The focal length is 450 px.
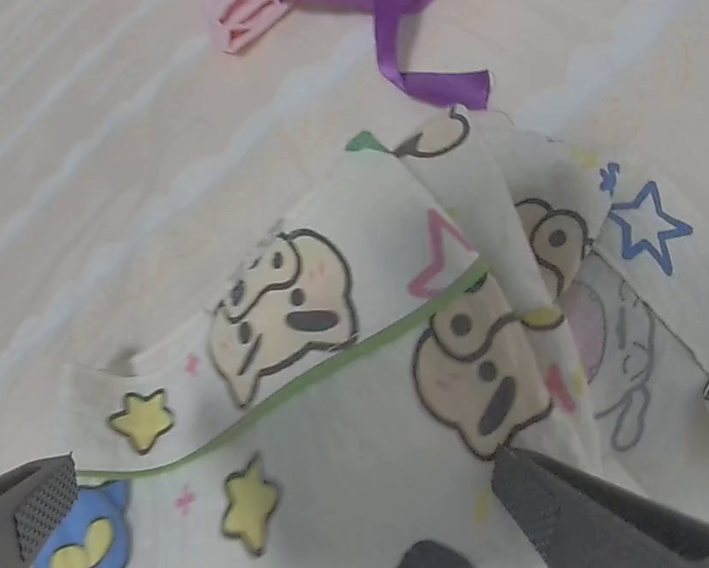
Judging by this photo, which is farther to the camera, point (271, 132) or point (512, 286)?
point (271, 132)

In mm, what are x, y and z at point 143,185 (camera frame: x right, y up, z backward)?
(-93, 43, -181)

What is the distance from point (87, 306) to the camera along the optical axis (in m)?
0.171

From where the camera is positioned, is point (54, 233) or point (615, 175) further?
point (54, 233)

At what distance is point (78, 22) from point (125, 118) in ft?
0.476

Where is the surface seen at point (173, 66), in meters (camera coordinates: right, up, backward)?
(-0.091, 0.112, -0.200)

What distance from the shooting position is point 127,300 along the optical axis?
165 mm

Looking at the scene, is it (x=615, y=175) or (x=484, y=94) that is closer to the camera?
(x=615, y=175)

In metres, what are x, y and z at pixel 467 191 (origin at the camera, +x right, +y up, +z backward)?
(0.029, 0.023, -0.113)

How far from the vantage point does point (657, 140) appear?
128mm

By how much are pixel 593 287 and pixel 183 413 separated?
124mm

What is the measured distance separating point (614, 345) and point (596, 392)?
0.53 inches

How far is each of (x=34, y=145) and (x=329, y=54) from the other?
192 mm

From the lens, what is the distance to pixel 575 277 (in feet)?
0.401

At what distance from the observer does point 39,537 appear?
0.069 meters

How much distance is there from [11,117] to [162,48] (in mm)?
140

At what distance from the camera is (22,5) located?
12.15 inches

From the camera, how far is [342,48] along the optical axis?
17.2 centimetres

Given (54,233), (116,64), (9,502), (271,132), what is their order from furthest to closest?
(116,64) → (54,233) → (271,132) → (9,502)

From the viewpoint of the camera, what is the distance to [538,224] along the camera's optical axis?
0.386 feet

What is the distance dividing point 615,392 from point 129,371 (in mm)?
155

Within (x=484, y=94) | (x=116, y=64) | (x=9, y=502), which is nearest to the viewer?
(x=9, y=502)

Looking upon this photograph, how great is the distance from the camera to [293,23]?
18.5cm
